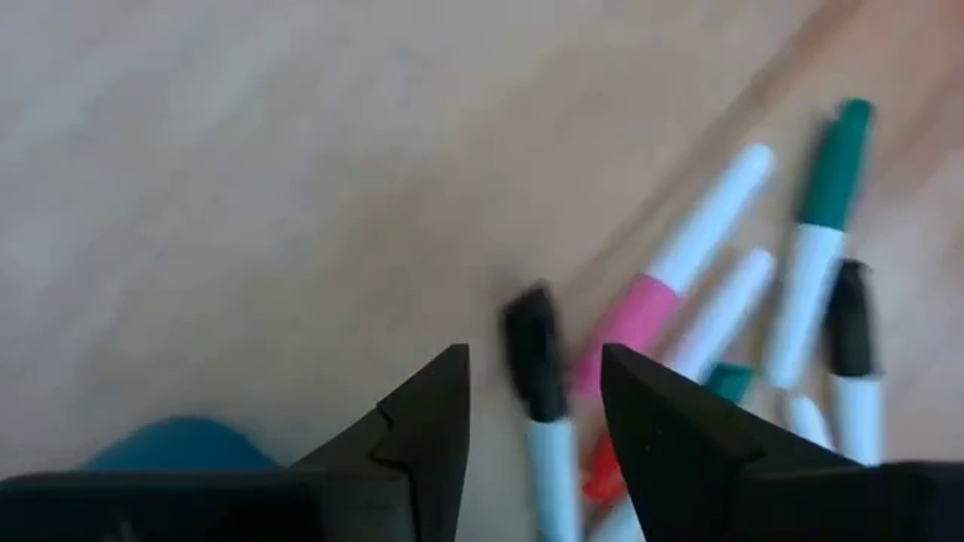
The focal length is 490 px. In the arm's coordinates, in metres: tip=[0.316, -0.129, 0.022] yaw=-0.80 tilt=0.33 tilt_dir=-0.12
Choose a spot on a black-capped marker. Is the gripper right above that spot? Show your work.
Black-capped marker: pixel (546, 414)
Going straight down, the gripper lands at: (498, 332)
Gap right in the picture ~ 0.012 m
Gap up in the picture ~ -0.023 m
Picture right, in the arm's axes = (cos(yaw), sin(yaw)) = (cos(-0.80), sin(-0.80)) = (0.697, -0.717)
Picture up, in the arm's axes = (-sin(yaw), cos(yaw)) = (0.717, 0.697)
Move = gap right * picture right + gap up * picture up = 0.012 * (0.697, -0.717) + (-0.023) * (0.717, 0.697) = (-0.008, -0.025) m
Target = tip + move = (0.316, -0.129) + (-0.008, -0.025) = (0.308, -0.154) m
Distance to move = sqrt((-0.008)**2 + (-0.025)**2) = 0.026 m
Lined up (within 0.02 m)? 0.026 >= 0.02, so no
